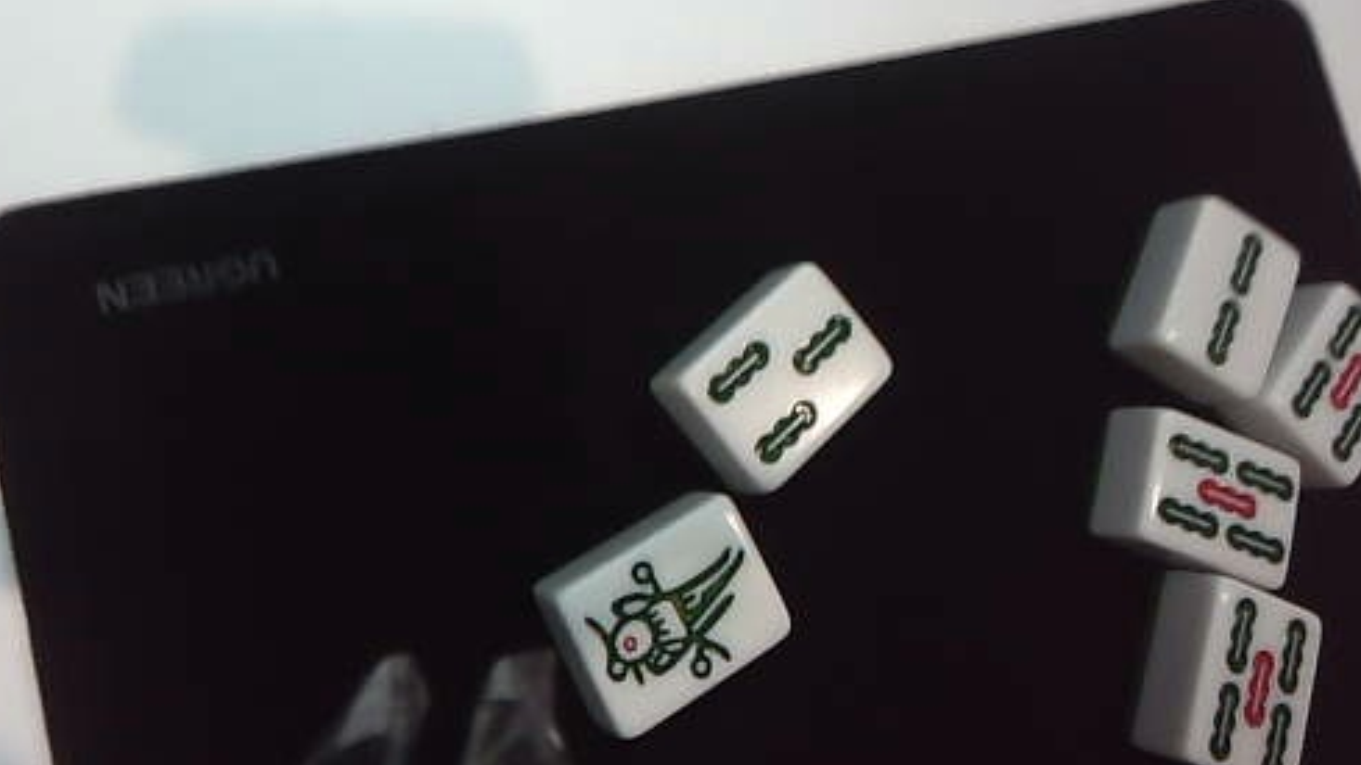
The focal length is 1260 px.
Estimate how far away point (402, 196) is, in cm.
27.8
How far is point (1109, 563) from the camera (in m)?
0.315
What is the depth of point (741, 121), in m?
0.308
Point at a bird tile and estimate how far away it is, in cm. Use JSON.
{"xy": [661, 616], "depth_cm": 25.5}
